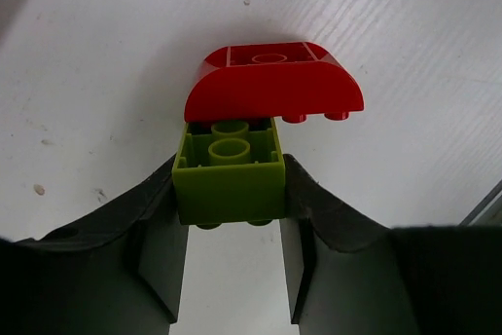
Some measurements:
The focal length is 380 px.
i need the depth for the green lego plate at [230, 165]
Answer in metres.
About 0.114 m
From this photo, how wide is the green lego plate at [230, 165] in metres?
About 0.032 m
